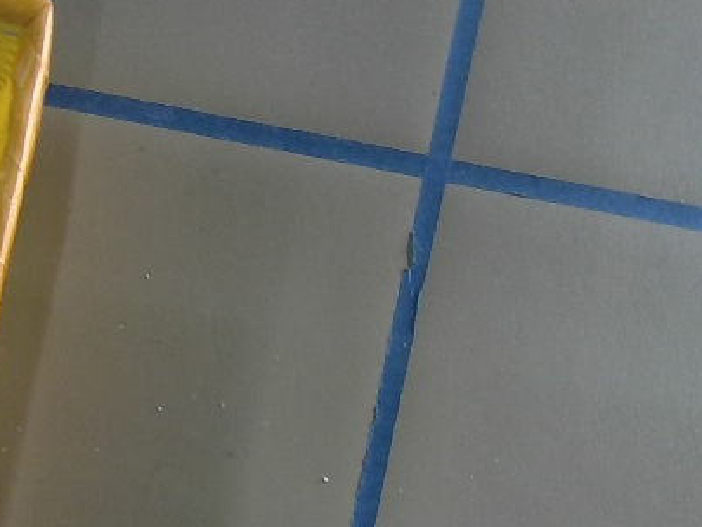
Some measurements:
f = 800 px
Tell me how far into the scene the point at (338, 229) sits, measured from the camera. Around 0.346 m.
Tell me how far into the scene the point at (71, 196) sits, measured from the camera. Around 0.339 m.
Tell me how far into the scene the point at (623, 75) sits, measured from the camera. Around 0.353 m.
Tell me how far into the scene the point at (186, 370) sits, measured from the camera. Around 0.340 m.
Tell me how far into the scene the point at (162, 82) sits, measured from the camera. Around 0.343 m.
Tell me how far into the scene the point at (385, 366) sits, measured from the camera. Around 0.346 m.
